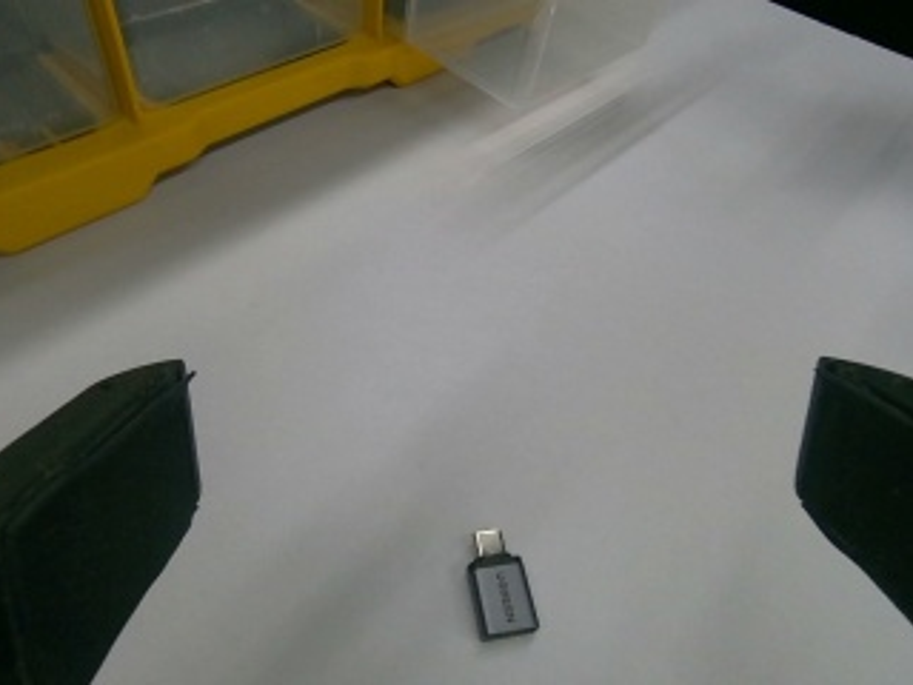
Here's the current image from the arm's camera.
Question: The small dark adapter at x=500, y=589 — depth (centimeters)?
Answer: It's 15.7 centimeters away.

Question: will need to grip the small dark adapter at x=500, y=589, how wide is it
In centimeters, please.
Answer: Maybe 1.5 centimeters.

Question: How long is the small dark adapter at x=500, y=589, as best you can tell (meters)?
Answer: I'd guess 0.027 meters.

